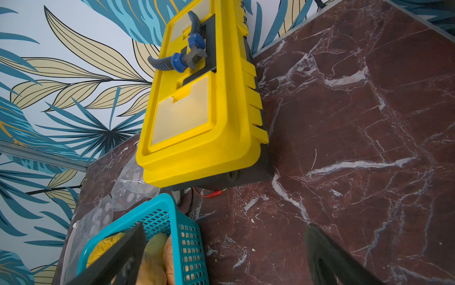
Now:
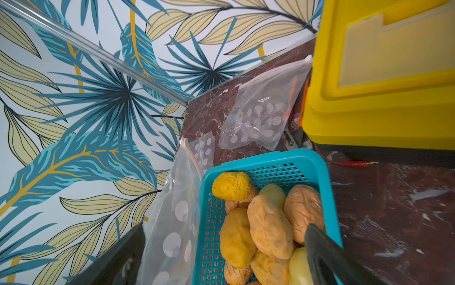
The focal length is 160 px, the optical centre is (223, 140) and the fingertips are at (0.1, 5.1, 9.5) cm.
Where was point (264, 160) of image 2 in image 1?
[136, 214]
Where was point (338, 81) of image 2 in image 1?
[151, 140]
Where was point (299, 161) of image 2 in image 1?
[161, 205]
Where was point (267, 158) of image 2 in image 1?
[138, 210]
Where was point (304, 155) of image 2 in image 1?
[161, 199]
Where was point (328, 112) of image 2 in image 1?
[144, 165]
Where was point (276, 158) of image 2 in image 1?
[144, 209]
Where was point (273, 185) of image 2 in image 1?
[157, 234]
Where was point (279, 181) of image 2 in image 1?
[163, 229]
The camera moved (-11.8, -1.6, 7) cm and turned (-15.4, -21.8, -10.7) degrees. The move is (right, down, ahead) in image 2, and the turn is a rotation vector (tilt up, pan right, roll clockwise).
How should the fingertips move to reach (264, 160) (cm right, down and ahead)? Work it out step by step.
In image 1: (136, 214)
Lens distortion: small
With the camera's turn undone = (136, 214) rotated by (15.4, 21.8, 10.7) degrees = (201, 152)
Disparity in x = 201 - 264 = -63 px
Pixels from centre = 201 - 223 = -22 px
Depth = (focal length · move right - pixels from centre · move ahead) / disparity = (160 · (-11.8) - (-22) · 7) / (-63) = (-1888 - (-154)) / (-63) = -1734 / (-63) = 27.5 cm
Right of the camera ≈ 7.1 cm
Down from the camera ≈ 3.3 cm
From the fingertips = (right, down, depth) - fingertips = (7.1, 3.3, 27.5) - (0.1, 5.1, 9.5) = (7.0, -1.8, 18.0) cm
Would the fingertips close on that exact spot? no
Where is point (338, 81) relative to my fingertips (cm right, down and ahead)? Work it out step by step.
In image 1: (151, 140)
Lens distortion: small
With the camera's turn undone = (151, 140) rotated by (15.4, 21.8, 10.7) degrees = (220, 90)
Disparity in x = 220 - 338 = -118 px
Pixels from centre = 220 - 223 = -3 px
Depth = (focal length · move right - pixels from centre · move ahead) / disparity = (160 · (-11.8) - (-3) · 7) / (-118) = (-1888 - (-21)) / (-118) = -1867 / (-118) = 15.8 cm
Right of the camera ≈ 11.4 cm
Down from the camera ≈ -5.5 cm
From the fingertips = (right, down, depth) - fingertips = (11.4, -5.5, 15.8) - (0.1, 5.1, 9.5) = (11.3, -10.6, 6.3) cm
Would the fingertips close on that exact spot? no
